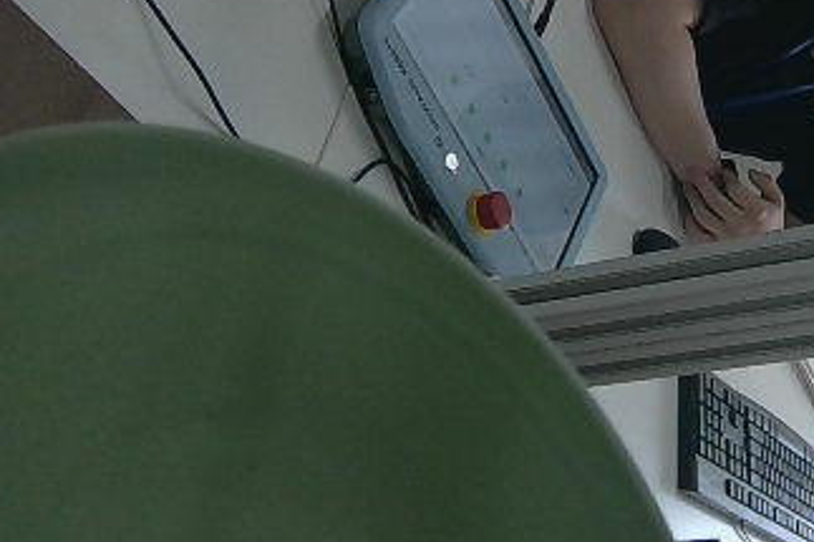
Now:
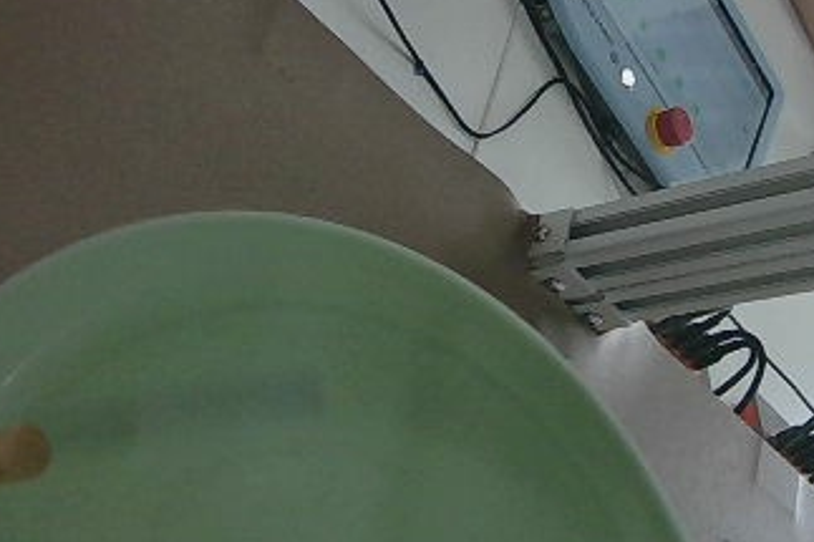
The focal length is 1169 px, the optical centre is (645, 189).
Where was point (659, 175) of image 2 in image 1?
[476, 255]
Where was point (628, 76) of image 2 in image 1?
[452, 160]
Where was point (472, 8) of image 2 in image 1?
[299, 89]
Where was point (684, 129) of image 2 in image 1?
[503, 213]
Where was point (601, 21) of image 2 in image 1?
[428, 106]
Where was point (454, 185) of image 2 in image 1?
hidden
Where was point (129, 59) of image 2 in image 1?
out of view
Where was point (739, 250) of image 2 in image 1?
hidden
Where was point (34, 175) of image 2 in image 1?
out of view
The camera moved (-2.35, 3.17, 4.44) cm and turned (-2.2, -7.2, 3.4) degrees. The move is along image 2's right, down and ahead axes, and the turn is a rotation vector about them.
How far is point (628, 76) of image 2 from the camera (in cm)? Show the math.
Same point in image 1: (452, 160)
Lens distortion: small
Corrected for the turn = (452, 160) rotated by (2.2, 7.2, -3.4) degrees = (598, 123)
Shift in y = 123 - 76 = 47 px
Pixels from centre = 123 - 189 = -66 px
Depth = (focal length · move down - pixels from centre · move ahead) / shift = (1169 · 3.17 - (-66) · 4.44) / 47 = (3705.73 - (-293.04)) / 47 = 3998.77 / 47 = 85.1 cm
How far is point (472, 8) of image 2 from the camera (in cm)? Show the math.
Same point in image 1: (299, 89)
Lens distortion: small
Corrected for the turn = (299, 89) rotated by (2.2, 7.2, -3.4) degrees = (446, 63)
Shift in y = 63 - 8 = 55 px
Pixels from centre = 63 - 189 = -126 px
Depth = (focal length · move down - pixels from centre · move ahead) / shift = (1169 · 3.17 - (-126) · 4.44) / 55 = (3705.73 - (-559.44)) / 55 = 4265.17 / 55 = 77.5 cm
